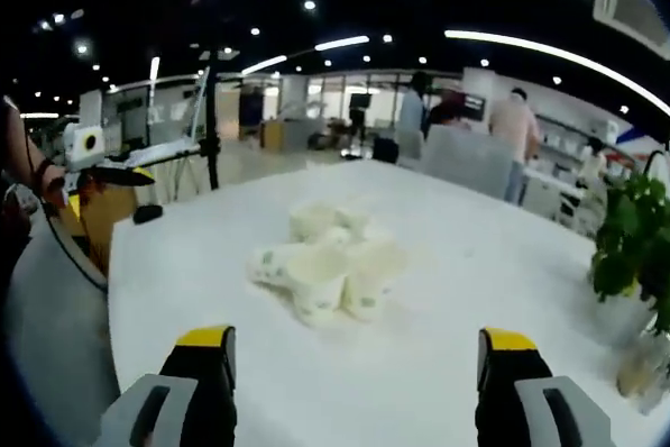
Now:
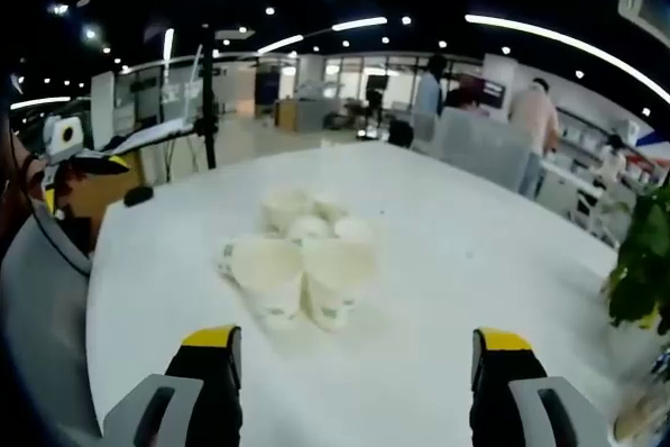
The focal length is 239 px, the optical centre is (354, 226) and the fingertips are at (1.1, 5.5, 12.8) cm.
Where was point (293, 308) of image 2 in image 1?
[336, 302]
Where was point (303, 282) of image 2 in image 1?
[344, 280]
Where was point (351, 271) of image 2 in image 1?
[386, 267]
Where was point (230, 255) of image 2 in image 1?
[269, 262]
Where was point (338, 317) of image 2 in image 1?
[376, 306]
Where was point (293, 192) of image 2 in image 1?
[316, 206]
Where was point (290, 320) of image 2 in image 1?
[333, 313]
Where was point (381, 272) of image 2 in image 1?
[407, 268]
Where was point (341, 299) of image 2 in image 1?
[380, 288]
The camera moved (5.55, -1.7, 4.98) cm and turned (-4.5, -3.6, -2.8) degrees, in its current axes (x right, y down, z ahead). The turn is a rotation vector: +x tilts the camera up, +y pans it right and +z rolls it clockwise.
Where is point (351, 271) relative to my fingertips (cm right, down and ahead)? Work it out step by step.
Match in image 1: (386, 267)
Lens distortion: small
With the camera's turn undone = (386, 267) rotated by (4.5, 3.6, 2.8) degrees = (399, 250)
Shift in x = 399 − 351 = 48 px
Pixels from centre = 399 − 354 = 45 px
Depth = (focal length × move right − pixels from centre × move ahead) ÷ shift = (239 × 5.55 − 45 × 4.98) ÷ 48 = (1326.45 − 224.1) ÷ 48 = 1102.35 ÷ 48 = 23.0 cm
Right of the camera ≈ -0.3 cm
Down from the camera ≈ 4.5 cm
From the fingertips = (right, down, depth) − fingertips = (-0.3, 4.5, 23.0) − (1.1, 5.5, 12.8) = (-1.4, -1.0, 10.2) cm
Between the fingers? no
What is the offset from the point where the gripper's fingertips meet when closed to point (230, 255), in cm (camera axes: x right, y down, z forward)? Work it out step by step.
Match in image 1: (269, 262)
Lens distortion: too large to triangulate
Depth by eye ≈ 26.2 cm
Right of the camera ≈ -15.0 cm
Down from the camera ≈ 3.6 cm
From the fingertips = (right, down, depth) − fingertips = (-15.0, 3.6, 26.2) − (1.1, 5.5, 12.8) = (-16.1, -1.9, 13.4) cm
Between the fingers? no
